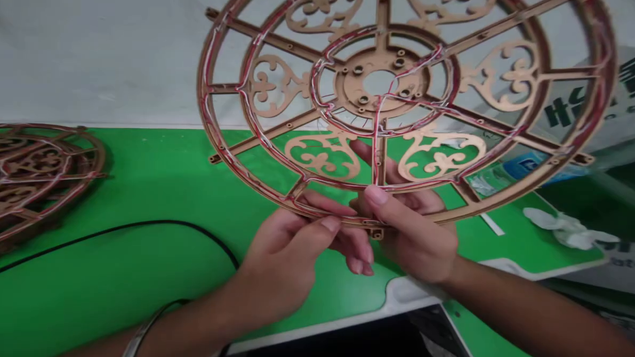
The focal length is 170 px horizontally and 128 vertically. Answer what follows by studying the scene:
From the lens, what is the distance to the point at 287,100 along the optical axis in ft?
0.382

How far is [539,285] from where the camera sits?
18.0 cm

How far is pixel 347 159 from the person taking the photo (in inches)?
4.53

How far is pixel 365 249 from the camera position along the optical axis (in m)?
0.112

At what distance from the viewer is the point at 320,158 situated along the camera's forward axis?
0.384 feet

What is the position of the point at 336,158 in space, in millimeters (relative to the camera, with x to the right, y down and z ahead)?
(14, -19, 116)

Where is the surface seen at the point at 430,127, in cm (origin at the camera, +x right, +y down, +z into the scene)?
(7.5, -4.5, 10.7)

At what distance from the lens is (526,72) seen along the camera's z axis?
0.097m

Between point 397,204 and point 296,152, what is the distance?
8.2 centimetres

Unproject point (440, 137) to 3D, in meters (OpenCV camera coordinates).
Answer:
(0.082, -0.036, 0.106)

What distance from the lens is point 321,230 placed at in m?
0.097

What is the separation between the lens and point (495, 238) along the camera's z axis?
0.248 meters

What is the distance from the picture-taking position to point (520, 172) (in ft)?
0.769
